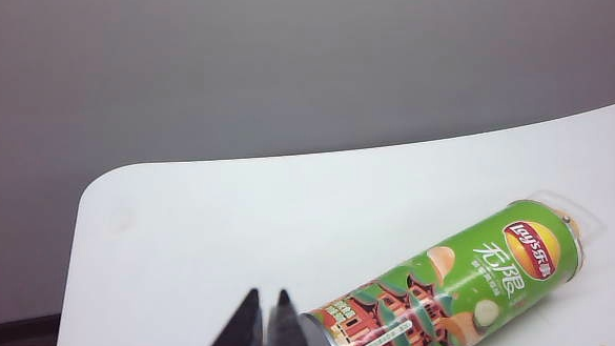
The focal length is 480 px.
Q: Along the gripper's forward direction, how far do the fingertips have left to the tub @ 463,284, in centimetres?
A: 14.3 centimetres
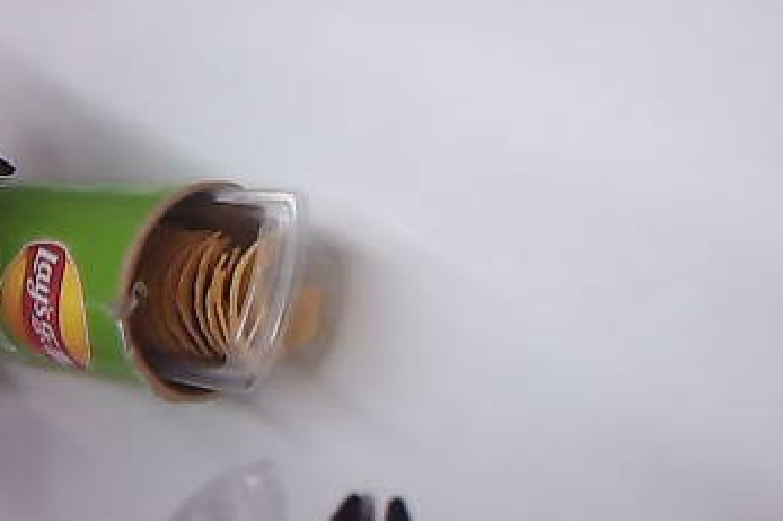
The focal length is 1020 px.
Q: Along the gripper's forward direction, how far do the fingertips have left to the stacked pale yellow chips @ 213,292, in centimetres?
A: 17.6 centimetres
